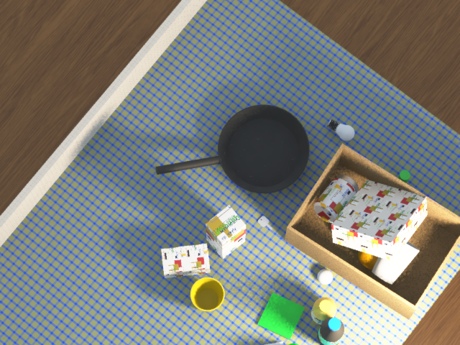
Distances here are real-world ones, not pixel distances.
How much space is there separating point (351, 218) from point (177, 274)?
0.477 metres

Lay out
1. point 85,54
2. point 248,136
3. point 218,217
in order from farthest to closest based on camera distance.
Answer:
point 85,54 > point 248,136 > point 218,217

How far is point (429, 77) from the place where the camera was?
16.858 feet

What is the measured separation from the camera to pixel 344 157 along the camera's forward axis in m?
4.199

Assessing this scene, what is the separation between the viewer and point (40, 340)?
4179 millimetres

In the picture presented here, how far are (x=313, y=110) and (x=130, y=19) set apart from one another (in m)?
1.065

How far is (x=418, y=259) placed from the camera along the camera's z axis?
4.225 meters

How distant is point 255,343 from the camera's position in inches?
164.44

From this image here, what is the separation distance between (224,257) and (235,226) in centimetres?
21.5

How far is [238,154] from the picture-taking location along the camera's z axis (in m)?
4.289

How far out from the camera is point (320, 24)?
16.992 ft

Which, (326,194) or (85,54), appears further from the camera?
(85,54)

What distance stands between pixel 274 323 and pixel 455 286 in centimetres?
98.8

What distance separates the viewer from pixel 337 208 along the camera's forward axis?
161.89 inches

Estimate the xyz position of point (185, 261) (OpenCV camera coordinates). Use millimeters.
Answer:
(-113, 228, 4152)

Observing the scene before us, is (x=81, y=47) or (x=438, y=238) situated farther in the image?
(x=81, y=47)

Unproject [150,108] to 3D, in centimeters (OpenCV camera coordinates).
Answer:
(-21.1, -17.1, 432.3)
